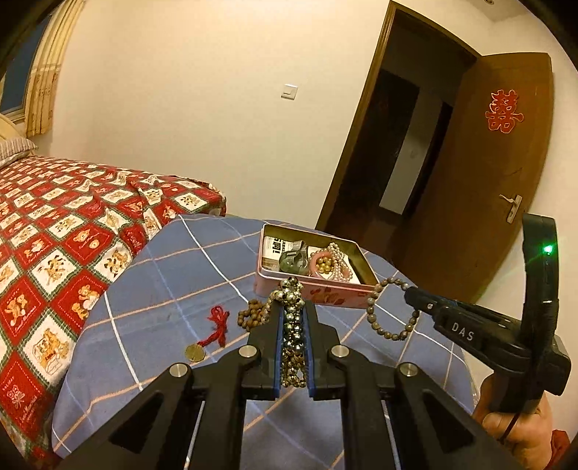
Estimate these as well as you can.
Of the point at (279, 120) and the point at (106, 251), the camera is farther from the point at (279, 120).
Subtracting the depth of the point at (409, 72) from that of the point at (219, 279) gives -1.89 m.
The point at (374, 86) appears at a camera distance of 1.16 m.
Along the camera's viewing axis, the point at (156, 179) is 0.57 m out.
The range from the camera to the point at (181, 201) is 0.51 m.
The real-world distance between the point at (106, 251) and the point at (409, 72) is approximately 3.61 m.
